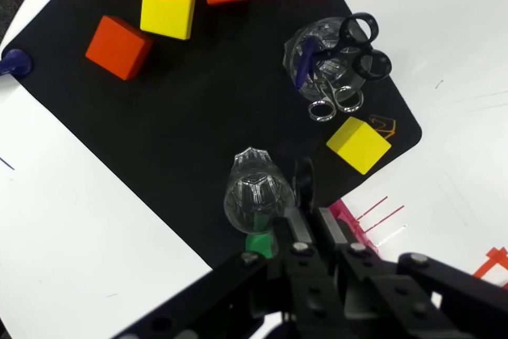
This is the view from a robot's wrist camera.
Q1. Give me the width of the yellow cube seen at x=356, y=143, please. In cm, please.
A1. 6.4 centimeters.

